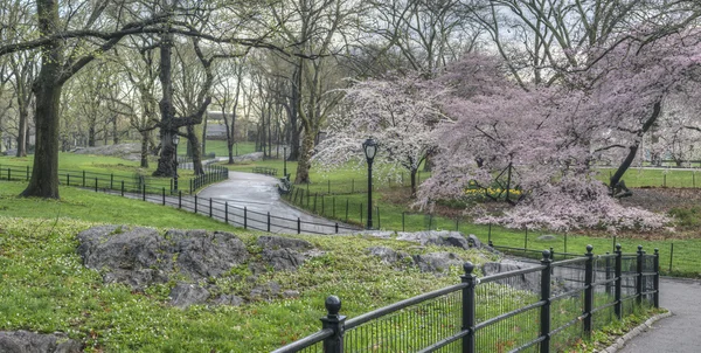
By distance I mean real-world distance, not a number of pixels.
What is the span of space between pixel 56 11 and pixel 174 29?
7641 millimetres

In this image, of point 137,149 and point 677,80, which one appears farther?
point 137,149

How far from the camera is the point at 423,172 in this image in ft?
173

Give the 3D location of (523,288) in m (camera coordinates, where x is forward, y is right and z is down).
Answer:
(6.74, 2.05, 1.32)

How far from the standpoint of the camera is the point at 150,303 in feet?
27.0

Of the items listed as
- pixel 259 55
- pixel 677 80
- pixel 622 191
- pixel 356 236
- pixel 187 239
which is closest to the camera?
pixel 187 239

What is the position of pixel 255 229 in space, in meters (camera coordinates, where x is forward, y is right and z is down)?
(24.42, -4.08, 2.28)

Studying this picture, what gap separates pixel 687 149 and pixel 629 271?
81.9 ft

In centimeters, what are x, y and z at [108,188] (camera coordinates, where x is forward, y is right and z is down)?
(3353, -1425, 72)

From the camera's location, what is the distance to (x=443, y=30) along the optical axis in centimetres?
4081

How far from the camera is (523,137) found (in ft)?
91.8

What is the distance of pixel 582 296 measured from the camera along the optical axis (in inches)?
340

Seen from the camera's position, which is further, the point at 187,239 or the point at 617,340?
the point at 187,239

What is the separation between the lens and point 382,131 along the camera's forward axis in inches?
1414

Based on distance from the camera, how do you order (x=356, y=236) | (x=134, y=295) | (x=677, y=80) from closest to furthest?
1. (x=134, y=295)
2. (x=356, y=236)
3. (x=677, y=80)

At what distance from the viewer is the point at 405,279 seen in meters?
10.6

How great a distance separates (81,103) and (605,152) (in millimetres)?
36726

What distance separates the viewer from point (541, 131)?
2762cm

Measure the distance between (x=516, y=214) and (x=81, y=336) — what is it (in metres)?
22.8

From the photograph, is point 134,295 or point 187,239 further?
point 187,239

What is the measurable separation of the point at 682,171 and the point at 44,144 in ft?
138

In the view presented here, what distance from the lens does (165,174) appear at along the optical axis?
143 ft

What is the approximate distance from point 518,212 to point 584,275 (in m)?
18.7
